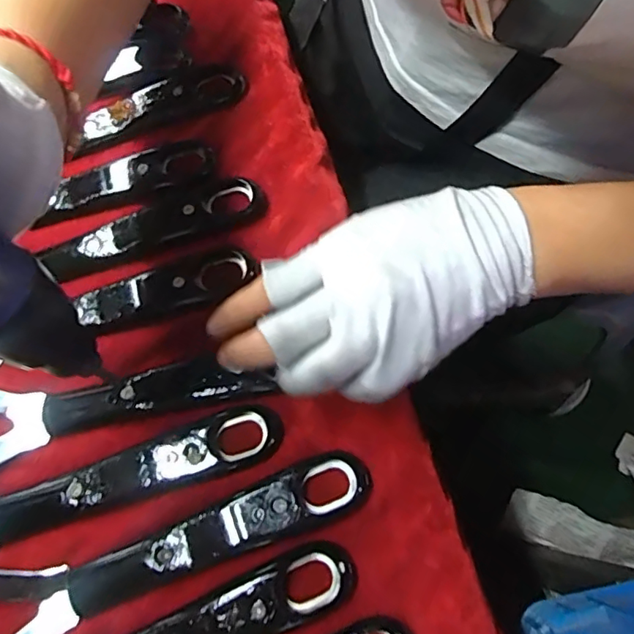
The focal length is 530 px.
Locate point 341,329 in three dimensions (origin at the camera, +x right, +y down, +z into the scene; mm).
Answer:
(10, 5, 218)

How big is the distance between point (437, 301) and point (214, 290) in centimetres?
13.8

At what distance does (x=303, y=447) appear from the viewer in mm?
274

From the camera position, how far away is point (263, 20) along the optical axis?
0.380 meters

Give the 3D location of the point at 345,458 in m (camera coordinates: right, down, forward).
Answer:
(0.014, 0.071, 0.269)

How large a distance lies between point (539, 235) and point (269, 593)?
0.207 meters

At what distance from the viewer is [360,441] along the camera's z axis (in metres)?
0.275

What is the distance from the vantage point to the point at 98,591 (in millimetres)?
257

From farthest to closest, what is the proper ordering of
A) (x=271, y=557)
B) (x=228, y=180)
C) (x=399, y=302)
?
1. (x=228, y=180)
2. (x=271, y=557)
3. (x=399, y=302)

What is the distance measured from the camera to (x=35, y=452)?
283 millimetres

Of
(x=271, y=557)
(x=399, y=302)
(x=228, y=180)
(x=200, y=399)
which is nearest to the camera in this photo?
(x=399, y=302)

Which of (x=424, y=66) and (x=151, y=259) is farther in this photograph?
(x=424, y=66)

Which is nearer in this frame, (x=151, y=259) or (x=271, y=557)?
(x=271, y=557)

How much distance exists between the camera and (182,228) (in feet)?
1.045

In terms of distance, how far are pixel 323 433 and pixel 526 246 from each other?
134 millimetres

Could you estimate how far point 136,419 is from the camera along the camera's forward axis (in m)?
0.283

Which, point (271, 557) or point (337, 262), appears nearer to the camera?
point (337, 262)

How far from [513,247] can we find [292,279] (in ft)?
0.325

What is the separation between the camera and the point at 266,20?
38.1cm

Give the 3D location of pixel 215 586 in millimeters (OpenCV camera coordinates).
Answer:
(-48, 127, 252)

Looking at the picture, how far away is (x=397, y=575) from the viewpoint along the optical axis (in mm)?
256

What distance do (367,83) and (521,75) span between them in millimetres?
131
